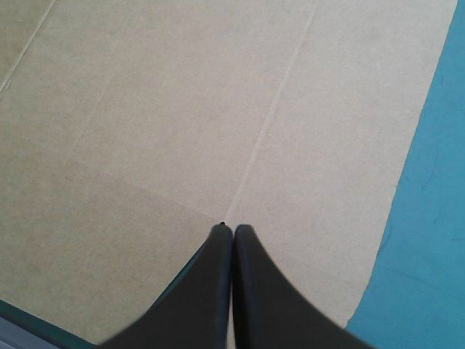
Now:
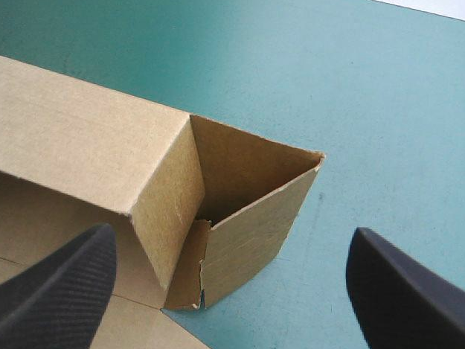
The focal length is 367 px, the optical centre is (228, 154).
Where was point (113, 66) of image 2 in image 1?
out of view
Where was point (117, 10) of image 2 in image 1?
out of view
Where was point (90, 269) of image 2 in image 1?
on the gripper
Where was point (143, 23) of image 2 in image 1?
out of view
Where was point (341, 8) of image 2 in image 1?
out of view
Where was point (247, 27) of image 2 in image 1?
out of view
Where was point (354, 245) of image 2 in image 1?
on the gripper
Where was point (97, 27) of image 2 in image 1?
out of view
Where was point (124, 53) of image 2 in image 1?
out of view
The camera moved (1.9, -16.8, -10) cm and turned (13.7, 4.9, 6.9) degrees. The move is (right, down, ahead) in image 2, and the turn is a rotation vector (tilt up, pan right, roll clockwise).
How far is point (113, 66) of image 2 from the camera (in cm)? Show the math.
Match in image 1: out of view, so can't triangulate
Depth ≈ 52.1 cm
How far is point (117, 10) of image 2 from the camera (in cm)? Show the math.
Match in image 1: out of view, so can't triangulate
Depth ≈ 56.7 cm
